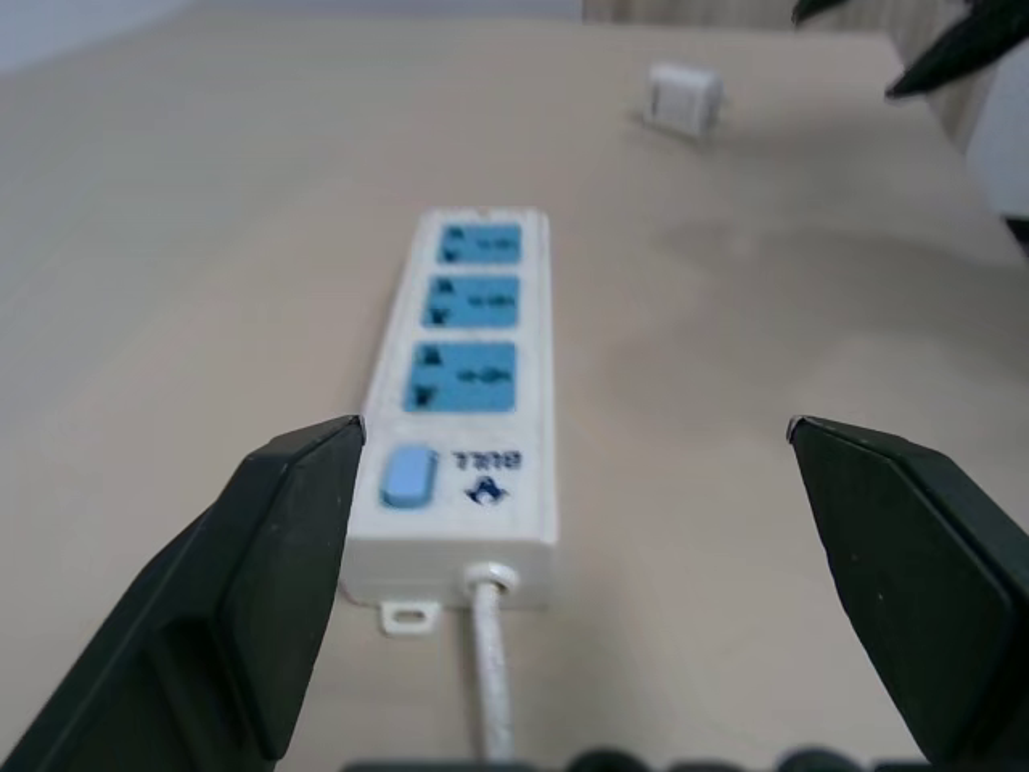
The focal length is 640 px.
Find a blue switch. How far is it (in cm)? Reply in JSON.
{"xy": [409, 478], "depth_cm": 16.1}
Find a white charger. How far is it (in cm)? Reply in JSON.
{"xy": [684, 97], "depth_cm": 39.3}
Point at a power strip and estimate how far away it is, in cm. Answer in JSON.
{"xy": [455, 497], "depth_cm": 16.0}
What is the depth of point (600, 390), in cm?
23.9
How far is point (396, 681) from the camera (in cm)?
16.2
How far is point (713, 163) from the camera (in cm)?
38.1
